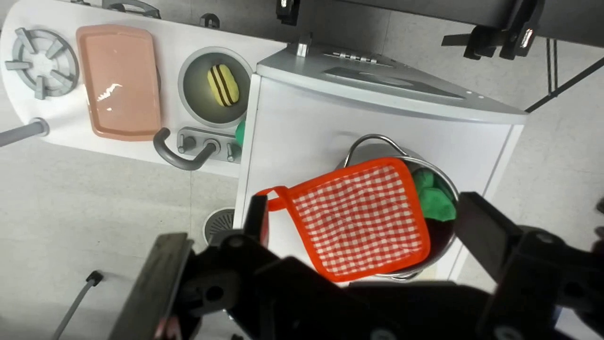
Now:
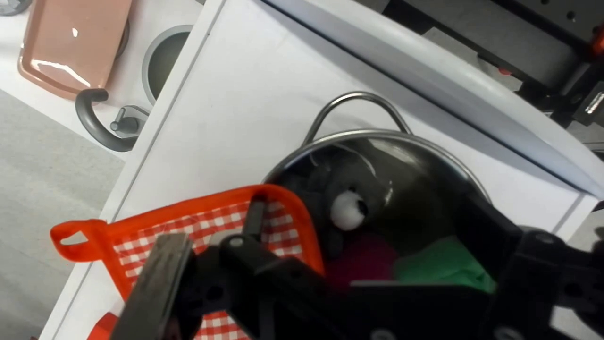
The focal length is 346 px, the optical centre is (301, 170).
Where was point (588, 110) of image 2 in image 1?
[523, 45]
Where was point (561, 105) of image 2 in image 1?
[506, 42]
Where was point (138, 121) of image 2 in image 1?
[195, 138]
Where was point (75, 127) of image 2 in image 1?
[150, 158]
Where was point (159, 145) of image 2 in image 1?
[250, 179]
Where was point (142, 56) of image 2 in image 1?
[176, 87]
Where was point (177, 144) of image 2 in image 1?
[260, 175]
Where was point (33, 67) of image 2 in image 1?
[103, 126]
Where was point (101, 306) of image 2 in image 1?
hidden
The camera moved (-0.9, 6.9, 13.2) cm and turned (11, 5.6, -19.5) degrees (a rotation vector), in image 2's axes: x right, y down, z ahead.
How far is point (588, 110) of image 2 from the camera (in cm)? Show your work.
Match in image 1: (523, 45)
Lens distortion: small
Corrected for the turn = (523, 45) rotated by (-11, -5.6, 19.5) degrees = (488, 187)
Parallax in x = 488 - 588 = -100 px
Pixels from centre = 488 - 301 = 187 px
Depth = (focal length · move right - pixels from centre · move ahead) / parallax = (346 · (-0.9) - 187 · 13.2) / (-100) = (-311.4 - 2468.4) / (-100) = -2779.8 / (-100) = 27.8 cm
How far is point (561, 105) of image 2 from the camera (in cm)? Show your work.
Match in image 1: (506, 42)
Lens distortion: small
Corrected for the turn = (506, 42) rotated by (-11, -5.6, 19.5) degrees = (475, 180)
Parallax in x = 475 - 561 = -86 px
Pixels from centre = 475 - 301 = 174 px
Depth = (focal length · move right - pixels from centre · move ahead) / parallax = (346 · (-0.9) - 174 · 13.2) / (-86) = (-311.4 - 2296.8) / (-86) = -2608.2 / (-86) = 30.3 cm
